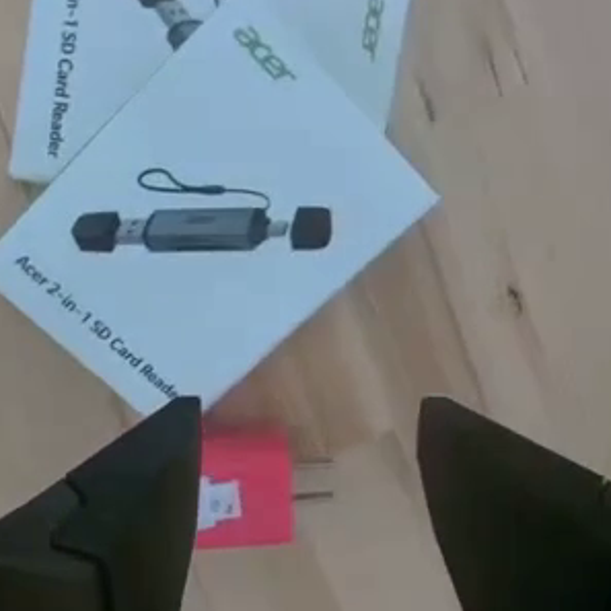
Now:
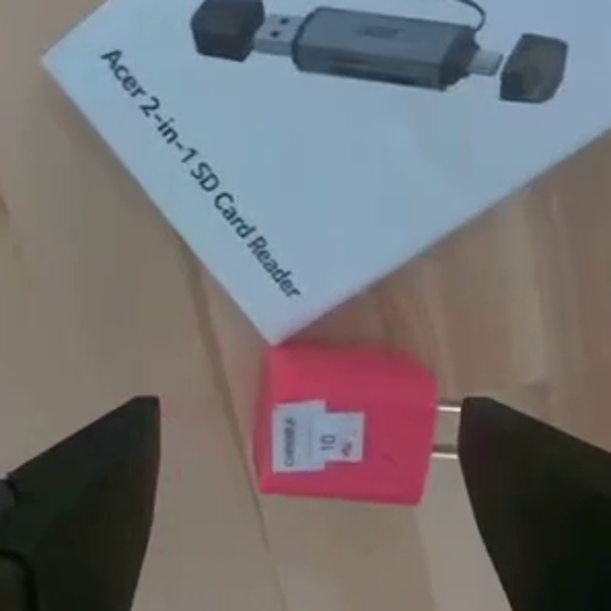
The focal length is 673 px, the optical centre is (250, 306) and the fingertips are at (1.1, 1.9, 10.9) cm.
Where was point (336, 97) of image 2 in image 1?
[181, 266]
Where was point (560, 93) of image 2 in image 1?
[333, 240]
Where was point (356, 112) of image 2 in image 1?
[196, 273]
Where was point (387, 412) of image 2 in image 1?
[255, 476]
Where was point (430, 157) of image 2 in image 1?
[254, 294]
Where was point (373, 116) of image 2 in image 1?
[208, 274]
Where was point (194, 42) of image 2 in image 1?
[76, 244]
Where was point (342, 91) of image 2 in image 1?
[184, 262]
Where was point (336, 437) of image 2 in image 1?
[220, 501]
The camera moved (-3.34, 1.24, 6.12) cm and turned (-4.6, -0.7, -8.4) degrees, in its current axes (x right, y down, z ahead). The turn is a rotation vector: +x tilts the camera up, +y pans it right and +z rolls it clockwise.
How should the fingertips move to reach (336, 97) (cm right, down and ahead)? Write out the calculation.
Match in image 1: (181, 266)
Lens distortion: small
With the camera's turn undone = (181, 266) rotated by (4.6, 0.7, 8.4) degrees = (199, 203)
Parallax in x = 199 − 336 = -137 px
Pixels from centre = 199 − 250 = -51 px
Depth = (focal length × move right − pixels from centre × move ahead) / parallax = (673 × (-3.34) − (-51) × 6.12) / (-137) = (-2247.82 − (-312.12)) / (-137) = -1935.7 / (-137) = 14.1 cm
Right of the camera = (x − centre x) × depth / focal length = (336 − 250) × 14.1 / 673 = 1.8 cm
Down from the camera = (y − centre y) × depth / focal length = (97 − 306) × 14.1 / 673 = -4.4 cm
Offset = (right, down, depth) − fingertips = (1.8, -4.4, 14.1) − (1.1, 1.9, 10.9) = (0.7, -6.3, 3.2) cm
Between the fingers? no
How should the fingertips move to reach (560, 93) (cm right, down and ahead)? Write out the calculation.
Match in image 1: (333, 240)
Lens distortion: small
With the camera's turn undone = (333, 240) rotated by (4.6, 0.7, 8.4) degrees = (355, 199)
Parallax in x = 355 − 560 = -205 px
Pixels from centre = 355 − 250 = 105 px
Depth = (focal length × move right − pixels from centre × move ahead) / parallax = (673 × (-3.34) − 105 × 6.12) / (-205) = (-2247.82 − 642.6) / (-205) = -2890.42 / (-205) = 14.1 cm
Right of the camera = (x − centre x) × depth / focal length = (560 − 250) × 14.1 / 673 = 6.5 cm
Down from the camera = (y − centre y) × depth / focal length = (93 − 306) × 14.1 / 673 = -4.5 cm
Offset = (right, down, depth) − fingertips = (6.5, -4.5, 14.1) − (1.1, 1.9, 10.9) = (5.4, -6.4, 3.2) cm
Between the fingers? no
